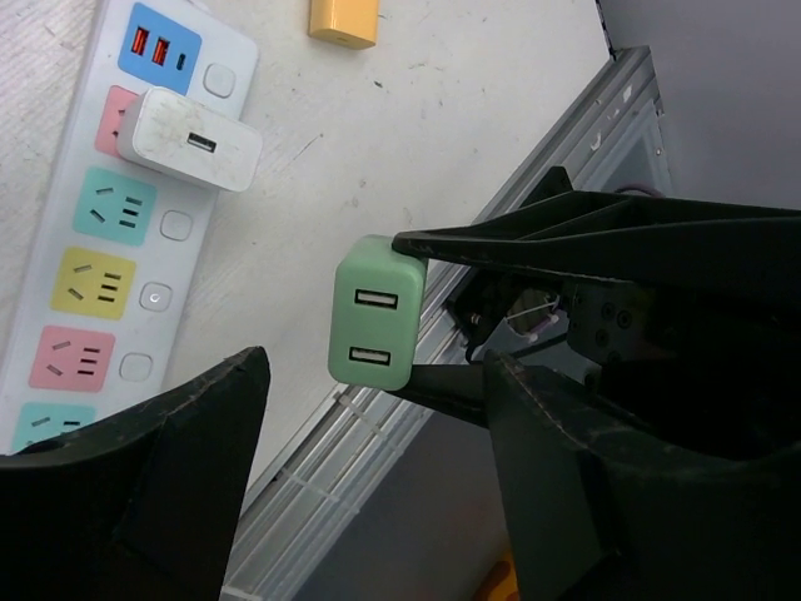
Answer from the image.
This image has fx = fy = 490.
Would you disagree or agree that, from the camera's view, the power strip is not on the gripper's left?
disagree
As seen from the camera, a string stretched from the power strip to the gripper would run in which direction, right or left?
right
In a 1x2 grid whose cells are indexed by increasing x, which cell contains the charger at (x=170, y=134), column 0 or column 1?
column 0
